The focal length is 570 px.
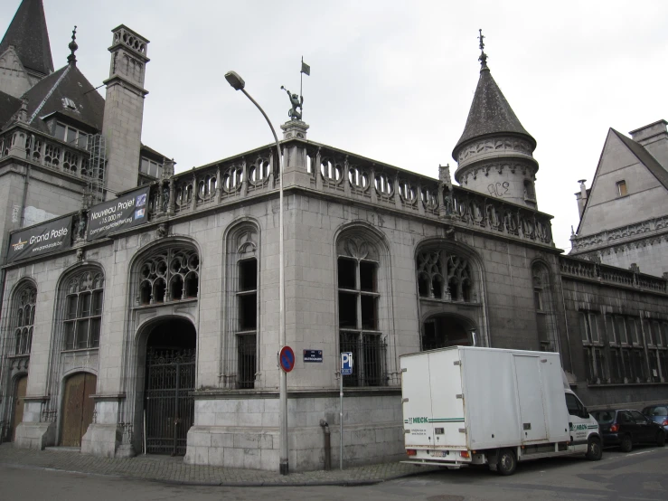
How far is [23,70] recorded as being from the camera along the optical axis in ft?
117

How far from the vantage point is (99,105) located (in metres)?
34.2

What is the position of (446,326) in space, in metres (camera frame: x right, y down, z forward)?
(4.46, 2.98, 22.34)

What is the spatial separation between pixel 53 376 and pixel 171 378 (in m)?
6.85

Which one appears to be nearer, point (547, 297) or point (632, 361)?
point (547, 297)

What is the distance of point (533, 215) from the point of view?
25.5 m

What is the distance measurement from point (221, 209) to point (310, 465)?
27.5ft

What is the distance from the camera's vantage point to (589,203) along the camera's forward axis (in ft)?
140

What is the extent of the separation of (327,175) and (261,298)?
14.7ft

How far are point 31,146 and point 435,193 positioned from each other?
1932 centimetres

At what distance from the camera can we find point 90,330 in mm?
22500

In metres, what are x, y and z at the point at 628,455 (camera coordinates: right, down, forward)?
(9.16, 6.36, 17.58)

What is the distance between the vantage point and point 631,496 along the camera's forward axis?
10.7 metres

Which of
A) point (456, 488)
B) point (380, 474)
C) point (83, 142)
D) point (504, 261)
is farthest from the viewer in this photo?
point (83, 142)

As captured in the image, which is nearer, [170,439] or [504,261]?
[170,439]

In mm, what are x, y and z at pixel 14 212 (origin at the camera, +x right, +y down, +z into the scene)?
(-14879, -1749, 26375)

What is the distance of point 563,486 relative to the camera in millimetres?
11883

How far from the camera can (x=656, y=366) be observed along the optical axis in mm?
31734

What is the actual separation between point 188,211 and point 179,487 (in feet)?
31.2

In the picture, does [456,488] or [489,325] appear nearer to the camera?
[456,488]

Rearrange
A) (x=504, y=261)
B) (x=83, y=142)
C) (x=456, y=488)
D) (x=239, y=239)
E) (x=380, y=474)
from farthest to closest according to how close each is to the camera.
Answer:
(x=83, y=142)
(x=504, y=261)
(x=239, y=239)
(x=380, y=474)
(x=456, y=488)

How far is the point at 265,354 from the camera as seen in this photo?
636 inches

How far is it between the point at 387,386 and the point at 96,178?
63.7ft
